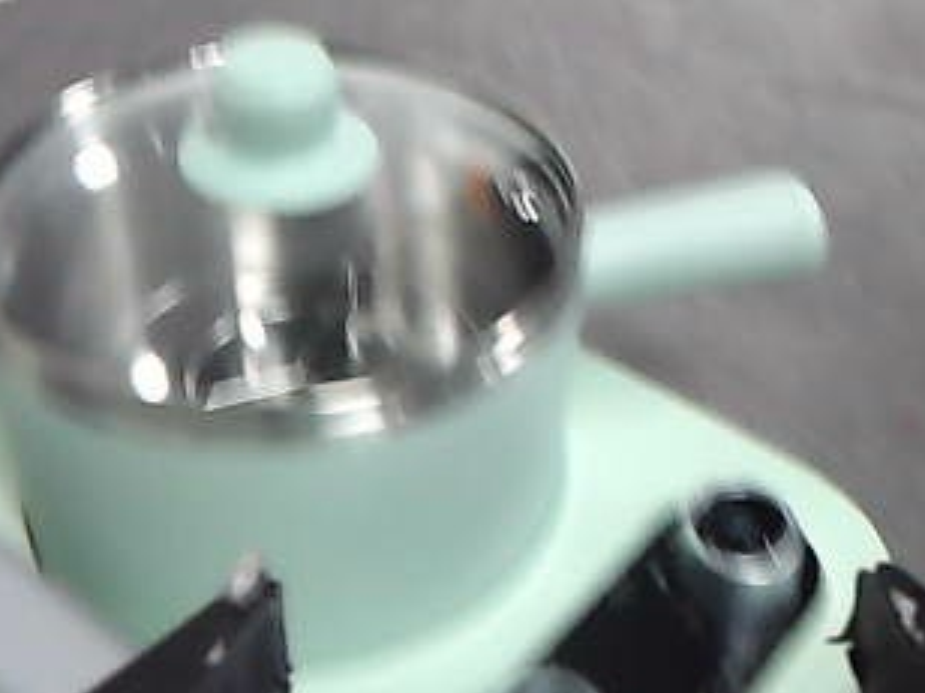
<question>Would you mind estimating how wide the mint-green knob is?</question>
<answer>4.3cm</answer>
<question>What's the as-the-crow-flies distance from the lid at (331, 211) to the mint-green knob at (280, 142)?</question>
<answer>2.2cm</answer>
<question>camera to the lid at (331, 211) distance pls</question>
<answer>33.8cm</answer>
